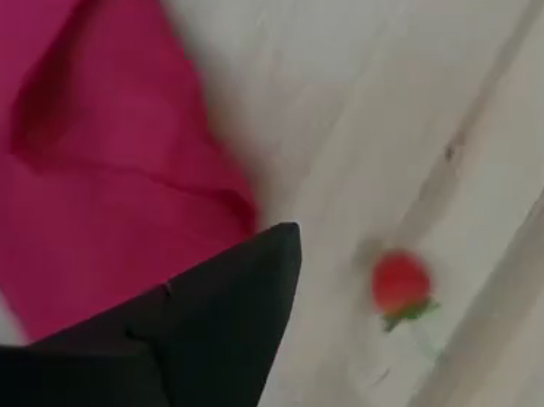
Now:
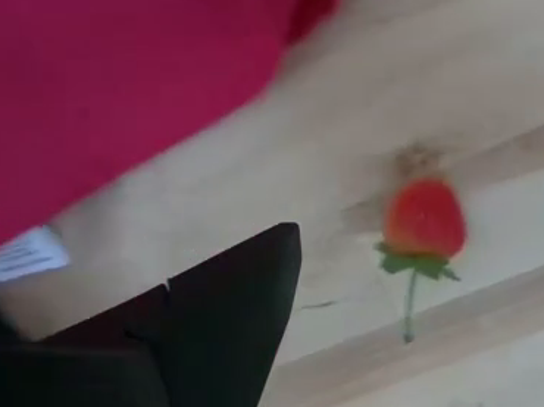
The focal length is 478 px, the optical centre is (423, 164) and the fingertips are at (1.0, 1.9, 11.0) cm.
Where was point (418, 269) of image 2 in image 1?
[408, 318]
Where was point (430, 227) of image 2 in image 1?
[398, 287]
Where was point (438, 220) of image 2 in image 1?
[406, 279]
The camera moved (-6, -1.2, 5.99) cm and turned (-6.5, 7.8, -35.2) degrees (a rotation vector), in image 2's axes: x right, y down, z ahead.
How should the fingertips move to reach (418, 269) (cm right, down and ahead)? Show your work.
Same point in image 1: (408, 318)
Lens distortion: small
With the camera's turn undone = (408, 318) rotated by (6.5, -7.8, 35.2) degrees = (277, 211)
Disparity in x = 277 - 418 = -141 px
Pixels from centre = 277 - 423 = -146 px
Depth = (focal length × move right - pixels from centre × move ahead) / disparity = (478 × (-6) - (-146) × 5.99) / (-141) = (-2868 - (-874.54)) / (-141) = -1993.46 / (-141) = 14.1 cm
Right of the camera = (x - centre x) × depth / focal length = (418 - 423) × 14.1 / 478 = -0.1 cm
Down from the camera = (y - centre y) × depth / focal length = (269 - 164) × 14.1 / 478 = 3.1 cm
Offset = (right, down, depth) - fingertips = (-0.1, 3.1, 14.1) - (1.0, 1.9, 11.0) = (-1.1, 1.2, 3.1) cm
Between the fingers? no
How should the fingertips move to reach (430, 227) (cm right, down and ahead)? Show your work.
Same point in image 1: (398, 287)
Lens distortion: small
With the camera's turn undone = (398, 287) rotated by (6.5, -7.8, 35.2) degrees = (286, 180)
Disparity in x = 286 - 430 = -144 px
Pixels from centre = 286 - 423 = -137 px
Depth = (focal length × move right - pixels from centre × move ahead) / disparity = (478 × (-6) - (-137) × 5.99) / (-144) = (-2868 - (-820.63)) / (-144) = -2047.37 / (-144) = 14.2 cm
Right of the camera = (x - centre x) × depth / focal length = (430 - 423) × 14.2 / 478 = 0.2 cm
Down from the camera = (y - centre y) × depth / focal length = (227 - 164) × 14.2 / 478 = 1.9 cm
Offset = (right, down, depth) - fingertips = (0.2, 1.9, 14.2) - (1.0, 1.9, 11.0) = (-0.8, 0.0, 3.2) cm
Between the fingers? no
